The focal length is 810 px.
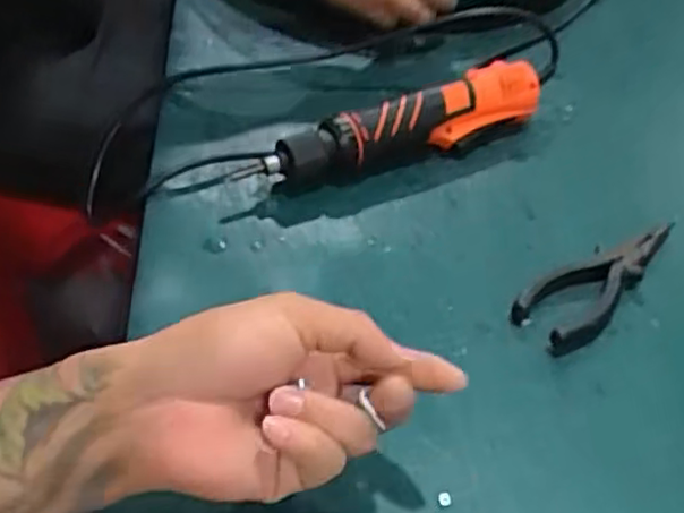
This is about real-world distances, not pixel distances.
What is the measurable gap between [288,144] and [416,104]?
0.101m

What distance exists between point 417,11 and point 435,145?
0.591 ft

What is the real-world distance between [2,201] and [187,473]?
26.28 inches

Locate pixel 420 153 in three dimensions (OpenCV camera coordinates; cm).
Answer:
(5.8, -7.6, 59.6)

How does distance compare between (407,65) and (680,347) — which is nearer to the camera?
(680,347)

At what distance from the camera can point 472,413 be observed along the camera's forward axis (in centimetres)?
45.6

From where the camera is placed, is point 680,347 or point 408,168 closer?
point 680,347

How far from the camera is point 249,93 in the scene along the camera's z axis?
0.644 m

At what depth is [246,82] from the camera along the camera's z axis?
0.640 meters

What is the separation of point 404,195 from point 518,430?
0.634 feet

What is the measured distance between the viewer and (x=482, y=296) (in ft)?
1.691

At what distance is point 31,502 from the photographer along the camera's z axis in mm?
318

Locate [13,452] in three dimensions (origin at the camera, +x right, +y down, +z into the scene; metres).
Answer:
(-0.129, 0.077, 0.317)

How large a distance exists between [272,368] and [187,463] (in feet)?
0.176

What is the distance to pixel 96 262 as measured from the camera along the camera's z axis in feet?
4.596

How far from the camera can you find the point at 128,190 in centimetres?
80.1

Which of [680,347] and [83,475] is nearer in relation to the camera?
[83,475]

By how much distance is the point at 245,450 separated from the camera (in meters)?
0.343

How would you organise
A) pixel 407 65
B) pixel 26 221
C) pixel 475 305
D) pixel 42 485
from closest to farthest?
pixel 42 485 → pixel 475 305 → pixel 407 65 → pixel 26 221

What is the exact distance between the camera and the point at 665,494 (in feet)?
1.444

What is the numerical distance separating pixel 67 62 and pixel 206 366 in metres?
0.614

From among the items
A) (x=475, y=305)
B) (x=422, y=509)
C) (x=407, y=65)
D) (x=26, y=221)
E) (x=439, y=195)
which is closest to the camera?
(x=422, y=509)

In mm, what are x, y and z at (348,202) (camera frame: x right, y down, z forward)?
(4, -37, 556)
